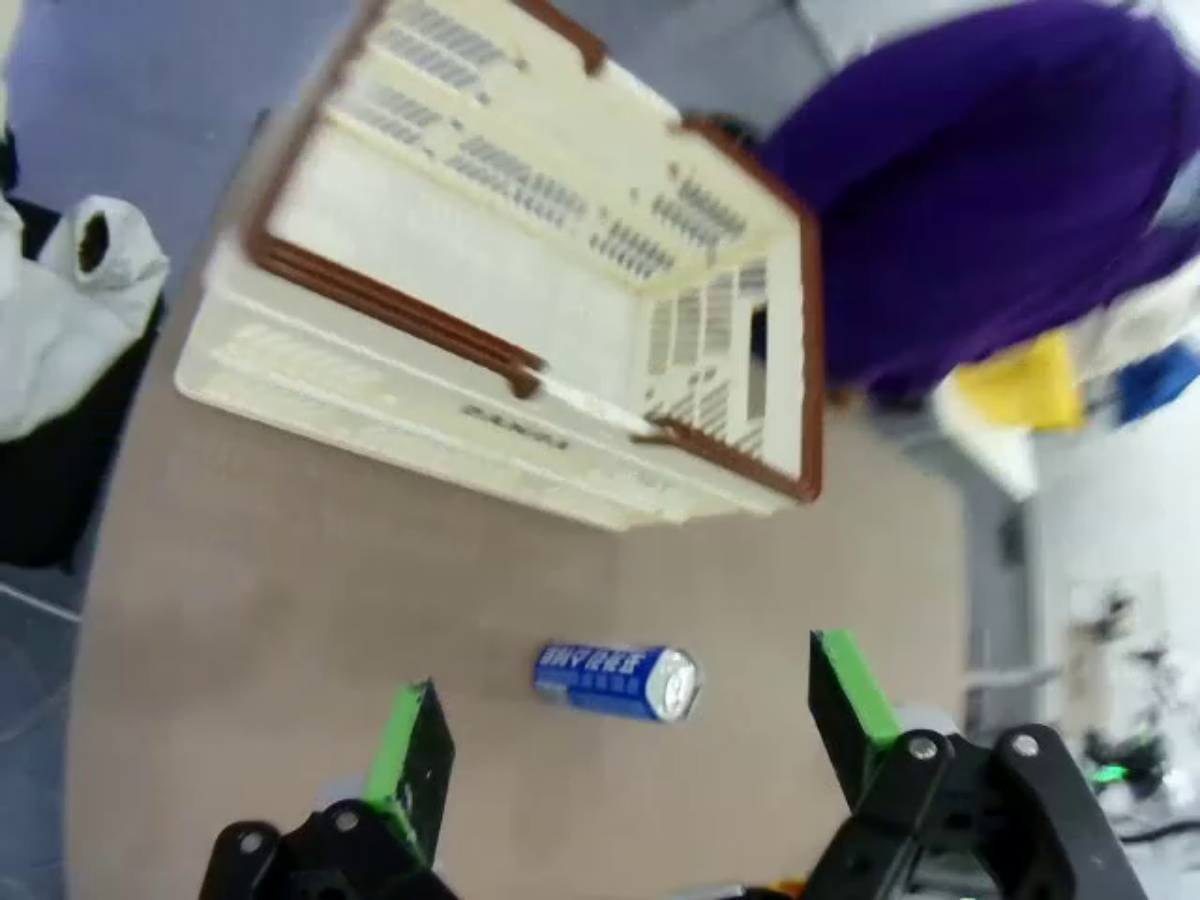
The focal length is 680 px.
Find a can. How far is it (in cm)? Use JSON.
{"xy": [615, 683], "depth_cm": 43.4}
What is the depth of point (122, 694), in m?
0.321
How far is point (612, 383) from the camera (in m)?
0.604
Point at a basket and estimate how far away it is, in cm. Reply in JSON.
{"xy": [404, 321], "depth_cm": 26.4}
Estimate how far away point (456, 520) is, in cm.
49.1
